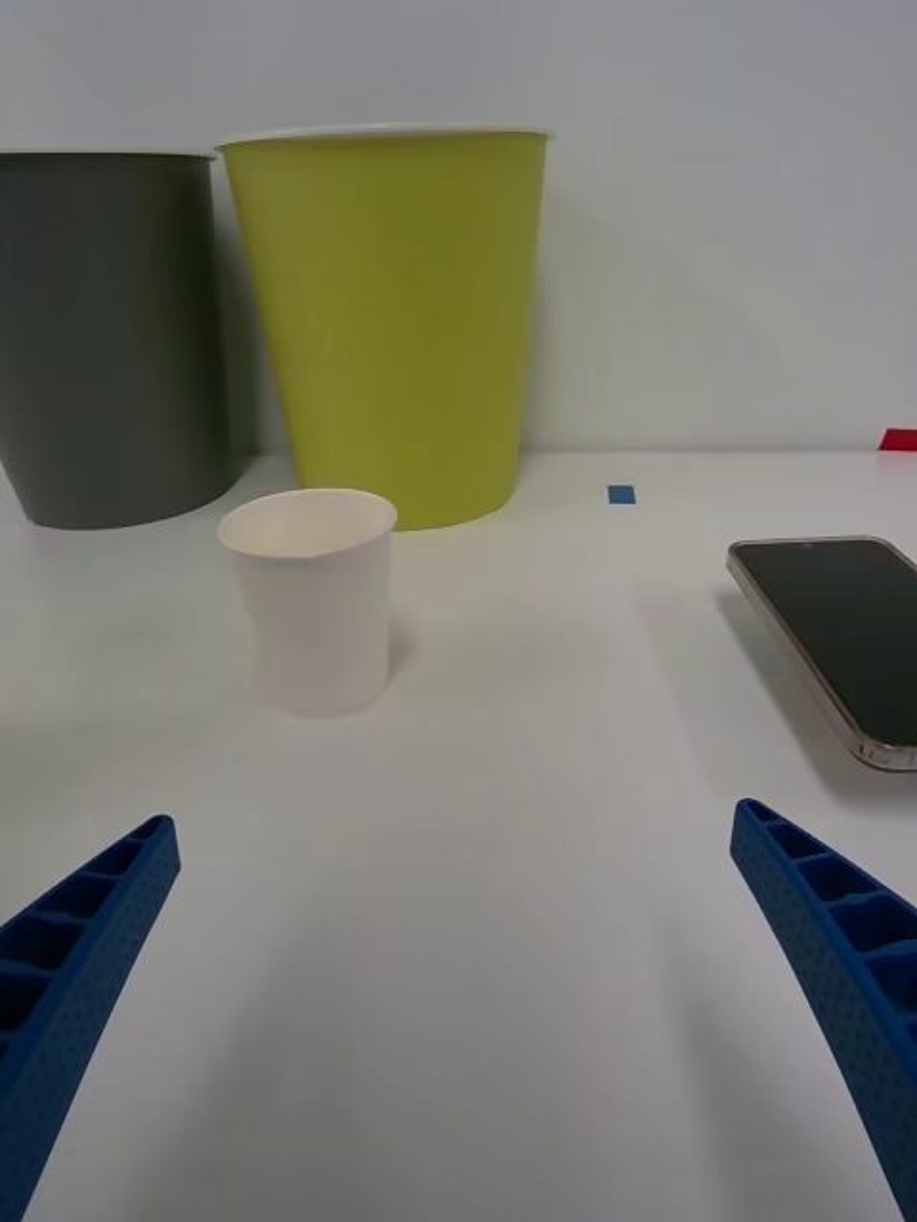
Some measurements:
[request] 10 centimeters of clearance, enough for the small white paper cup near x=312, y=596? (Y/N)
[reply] Y.
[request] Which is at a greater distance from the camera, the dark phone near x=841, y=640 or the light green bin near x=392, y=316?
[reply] light green bin
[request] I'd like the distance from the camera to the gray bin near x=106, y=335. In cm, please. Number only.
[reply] 46.1
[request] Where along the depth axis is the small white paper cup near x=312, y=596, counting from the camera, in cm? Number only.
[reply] 28.6
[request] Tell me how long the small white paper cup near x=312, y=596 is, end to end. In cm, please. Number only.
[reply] 10.0
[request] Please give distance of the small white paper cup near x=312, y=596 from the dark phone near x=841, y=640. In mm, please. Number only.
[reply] 208
